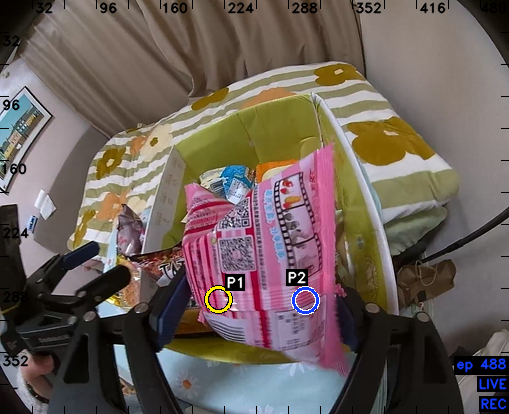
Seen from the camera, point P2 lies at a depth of 8.1 centimetres.
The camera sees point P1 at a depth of 8.7 centimetres.
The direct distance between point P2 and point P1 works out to 4.1 centimetres.
